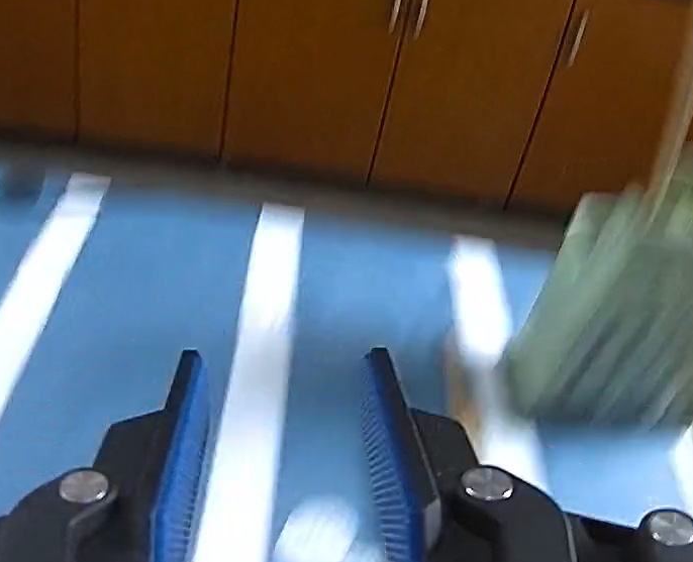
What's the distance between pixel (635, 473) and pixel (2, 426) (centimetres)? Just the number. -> 33.1
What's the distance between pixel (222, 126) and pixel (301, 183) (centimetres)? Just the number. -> 26.6
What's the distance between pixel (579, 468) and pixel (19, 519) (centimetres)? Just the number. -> 30.3
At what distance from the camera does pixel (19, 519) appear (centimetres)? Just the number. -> 6.9
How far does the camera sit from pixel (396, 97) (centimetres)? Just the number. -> 142.7
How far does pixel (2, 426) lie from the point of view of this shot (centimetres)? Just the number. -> 25.4
